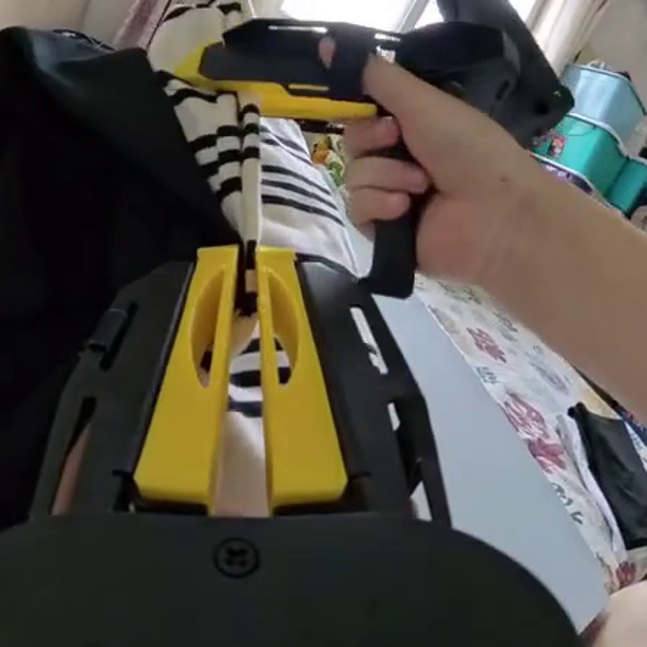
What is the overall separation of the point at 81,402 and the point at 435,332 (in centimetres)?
90.7

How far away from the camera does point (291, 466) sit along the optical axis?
7.1 cm

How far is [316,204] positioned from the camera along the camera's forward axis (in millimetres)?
333

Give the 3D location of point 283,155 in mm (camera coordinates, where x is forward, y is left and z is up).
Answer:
(348, 34, 153)

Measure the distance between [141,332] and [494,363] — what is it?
3.646ft

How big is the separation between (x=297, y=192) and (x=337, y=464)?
0.294m

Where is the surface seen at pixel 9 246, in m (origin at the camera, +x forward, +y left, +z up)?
(0.185, 0.182, 0.038)

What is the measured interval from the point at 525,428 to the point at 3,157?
1.013 meters

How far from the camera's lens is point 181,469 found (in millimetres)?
67

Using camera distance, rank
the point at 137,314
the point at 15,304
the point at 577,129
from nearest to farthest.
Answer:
the point at 137,314 < the point at 15,304 < the point at 577,129

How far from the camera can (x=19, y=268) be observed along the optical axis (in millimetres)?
185

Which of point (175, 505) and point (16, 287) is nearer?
point (175, 505)

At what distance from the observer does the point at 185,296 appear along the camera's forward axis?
98 mm

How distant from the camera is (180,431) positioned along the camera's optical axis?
7.2 centimetres

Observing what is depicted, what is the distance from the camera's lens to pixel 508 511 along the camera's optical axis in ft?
1.820

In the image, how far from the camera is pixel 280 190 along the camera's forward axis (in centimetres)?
32.5

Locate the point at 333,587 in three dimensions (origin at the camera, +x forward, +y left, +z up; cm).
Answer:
(5.1, -0.3, -3.7)

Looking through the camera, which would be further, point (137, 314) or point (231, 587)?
point (137, 314)

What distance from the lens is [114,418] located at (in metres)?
0.070

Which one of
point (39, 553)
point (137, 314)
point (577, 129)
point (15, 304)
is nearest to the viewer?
point (39, 553)

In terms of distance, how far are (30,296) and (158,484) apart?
185 millimetres

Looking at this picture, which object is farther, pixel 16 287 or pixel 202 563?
pixel 16 287
